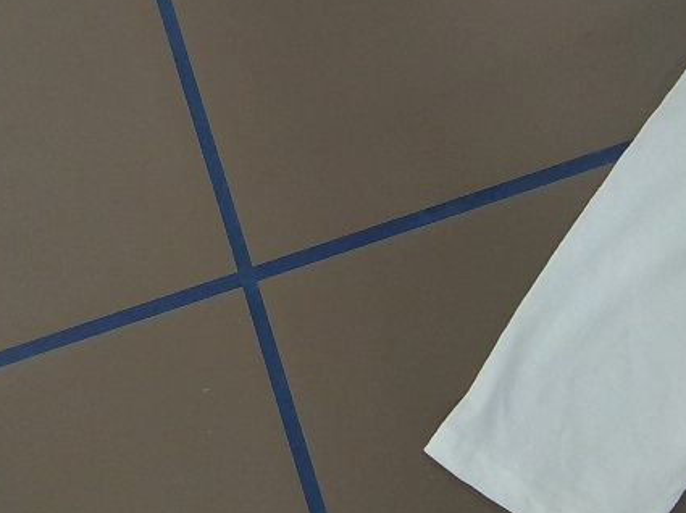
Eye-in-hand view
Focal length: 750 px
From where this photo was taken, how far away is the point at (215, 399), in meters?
0.472 m
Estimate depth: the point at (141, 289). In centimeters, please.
48.5 cm
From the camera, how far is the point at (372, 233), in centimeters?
47.9 cm
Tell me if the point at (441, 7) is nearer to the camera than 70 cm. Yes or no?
yes
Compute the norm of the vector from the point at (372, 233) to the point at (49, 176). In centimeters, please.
22.2 cm
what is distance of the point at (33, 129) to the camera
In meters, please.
0.505 m
